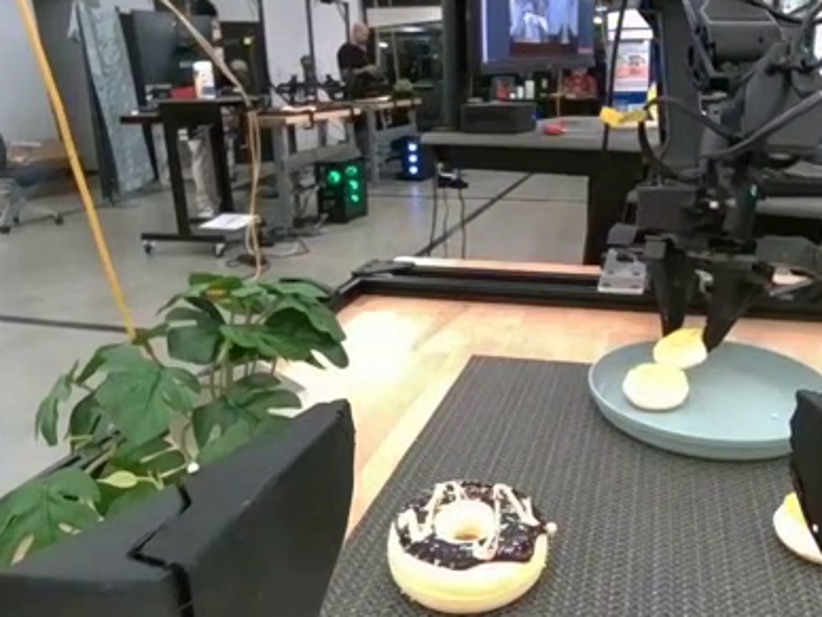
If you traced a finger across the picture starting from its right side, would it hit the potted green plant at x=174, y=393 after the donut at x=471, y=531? yes
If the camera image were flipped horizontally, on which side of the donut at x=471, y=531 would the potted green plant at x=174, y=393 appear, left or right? right
